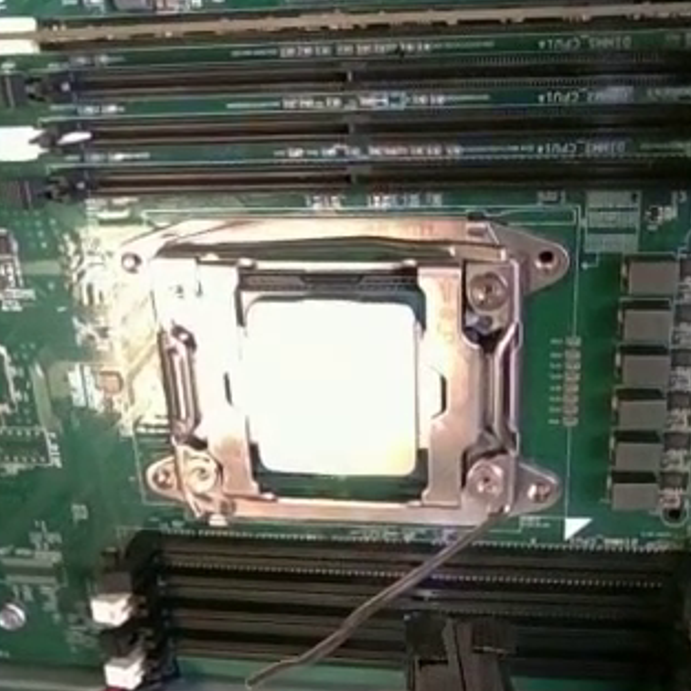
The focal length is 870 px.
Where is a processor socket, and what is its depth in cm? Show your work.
Position in the image: (338, 352)
Edges: (163, 368), (518, 372)
Span in the image = √((518 − 163)² + (372 − 368)²) = 355 px
Physical span ≈ 8.3 cm
Distance from the camera = focal length × physical span / span in the image = 870 × 8.3 / 355 = 20.3 cm
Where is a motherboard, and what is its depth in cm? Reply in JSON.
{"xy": [345, 208], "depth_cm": 18.8}
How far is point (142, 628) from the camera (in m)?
0.226
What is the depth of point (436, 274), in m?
0.186
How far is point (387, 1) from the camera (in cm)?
17.3
